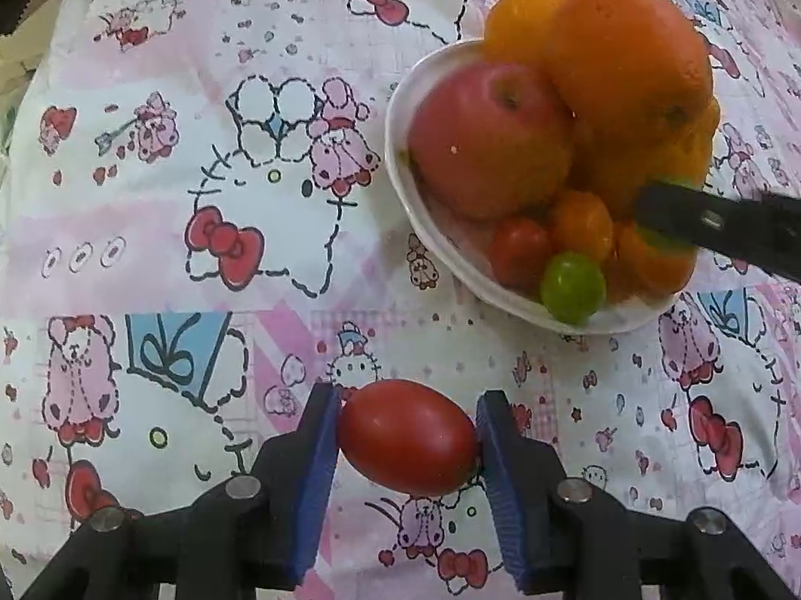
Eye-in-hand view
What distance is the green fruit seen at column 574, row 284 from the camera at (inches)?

7.8

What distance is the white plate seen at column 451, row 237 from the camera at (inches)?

8.8

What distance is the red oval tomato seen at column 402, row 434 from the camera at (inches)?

4.2

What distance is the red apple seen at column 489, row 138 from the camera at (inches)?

7.6

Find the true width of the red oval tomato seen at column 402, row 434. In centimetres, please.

3.6

